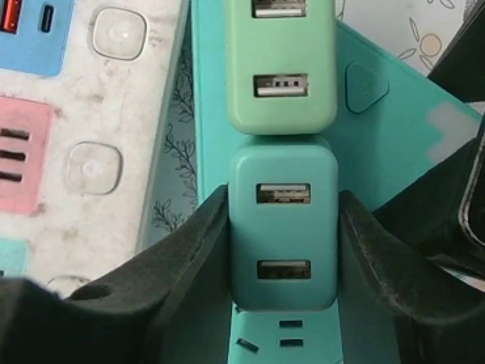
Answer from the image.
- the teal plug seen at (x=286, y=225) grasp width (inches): 0.9
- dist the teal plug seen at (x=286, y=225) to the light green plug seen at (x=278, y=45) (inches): 1.6
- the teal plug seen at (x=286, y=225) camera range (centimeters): 11.9
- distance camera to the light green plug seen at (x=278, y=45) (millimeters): 118
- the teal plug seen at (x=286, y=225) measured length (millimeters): 40
